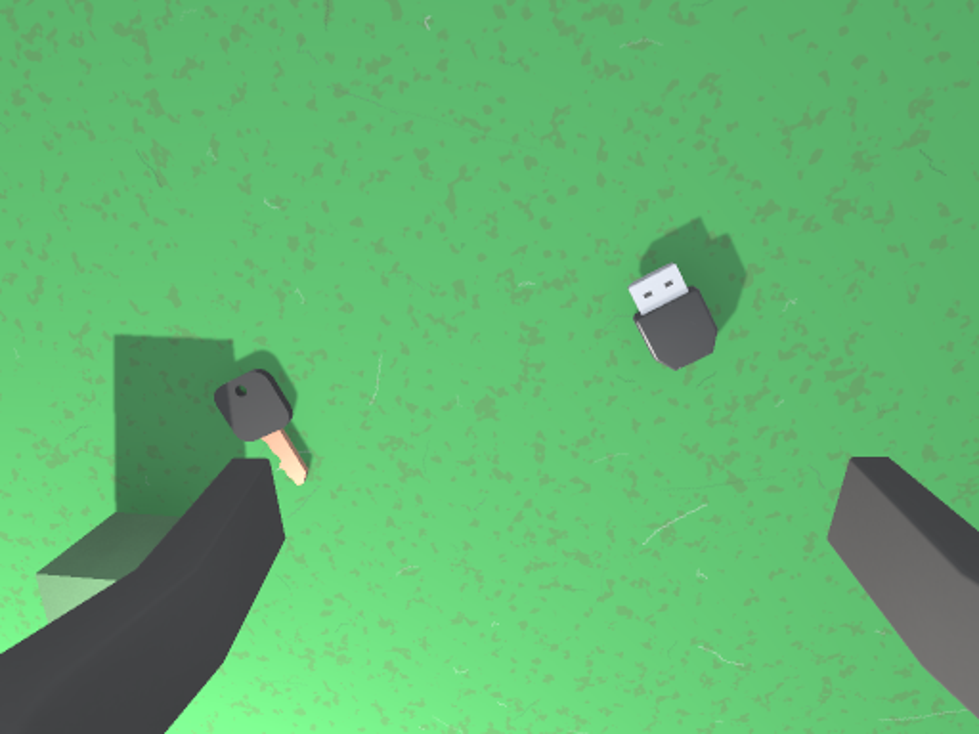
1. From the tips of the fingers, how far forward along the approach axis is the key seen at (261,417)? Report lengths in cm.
about 7.1 cm
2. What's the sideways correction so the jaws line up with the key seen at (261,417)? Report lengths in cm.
left by 8.8 cm
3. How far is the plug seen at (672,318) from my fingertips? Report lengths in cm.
about 7.4 cm
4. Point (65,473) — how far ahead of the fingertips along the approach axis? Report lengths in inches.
about 3.0 in
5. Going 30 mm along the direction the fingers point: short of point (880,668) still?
yes
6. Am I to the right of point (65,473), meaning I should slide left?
yes
